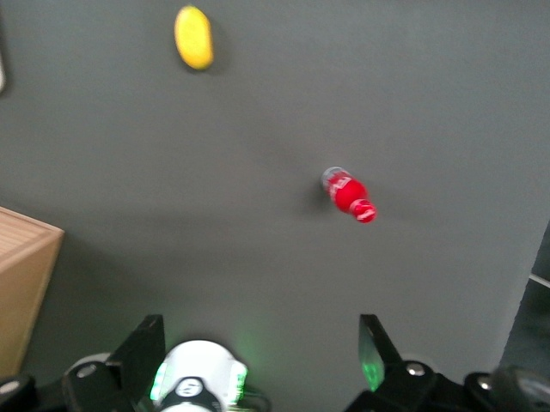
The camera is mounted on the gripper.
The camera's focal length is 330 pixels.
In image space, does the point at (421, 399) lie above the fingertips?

no

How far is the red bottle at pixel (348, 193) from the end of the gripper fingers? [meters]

0.331

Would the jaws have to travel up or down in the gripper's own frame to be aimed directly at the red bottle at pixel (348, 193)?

up

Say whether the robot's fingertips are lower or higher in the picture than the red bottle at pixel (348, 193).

lower

